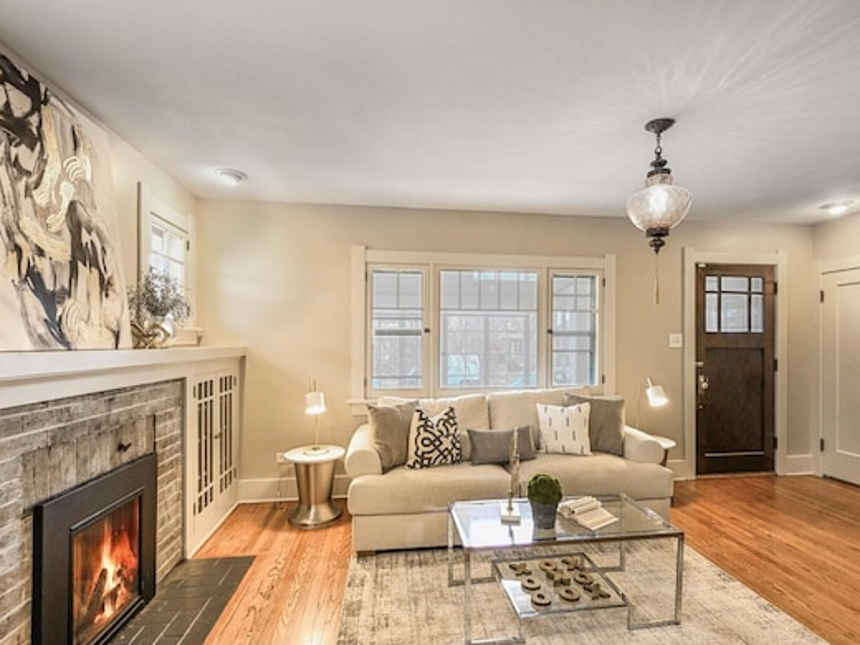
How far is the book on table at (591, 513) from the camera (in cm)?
237.0
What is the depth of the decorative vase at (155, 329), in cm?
264.6
